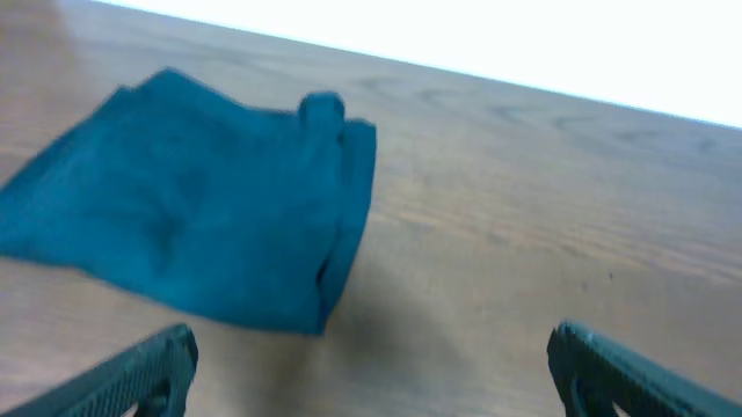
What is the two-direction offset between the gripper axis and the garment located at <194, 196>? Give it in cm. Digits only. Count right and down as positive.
-15.7, 6.3
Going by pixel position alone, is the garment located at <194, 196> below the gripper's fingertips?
no
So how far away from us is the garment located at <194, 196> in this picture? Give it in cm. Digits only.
33.1
